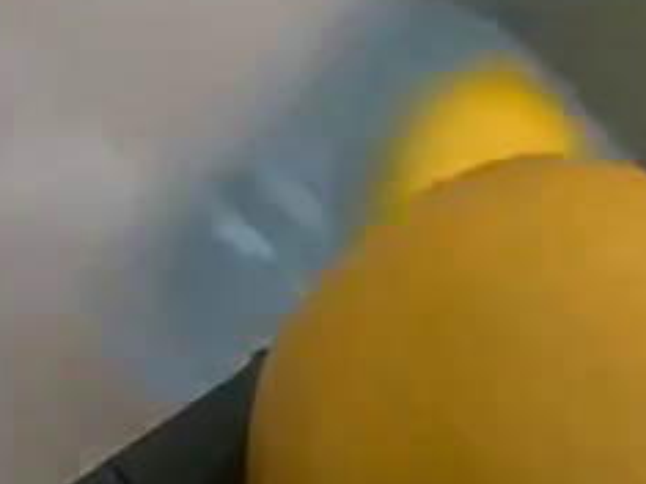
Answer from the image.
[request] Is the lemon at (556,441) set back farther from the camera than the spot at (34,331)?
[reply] No.
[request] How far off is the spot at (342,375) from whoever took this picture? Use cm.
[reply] 7.2 cm.
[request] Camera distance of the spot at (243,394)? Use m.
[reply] 0.094 m.
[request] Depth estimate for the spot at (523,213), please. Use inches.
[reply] 2.9 in.
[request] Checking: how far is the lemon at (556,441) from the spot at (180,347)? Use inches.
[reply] 6.9 in.
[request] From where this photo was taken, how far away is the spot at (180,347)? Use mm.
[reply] 229 mm.
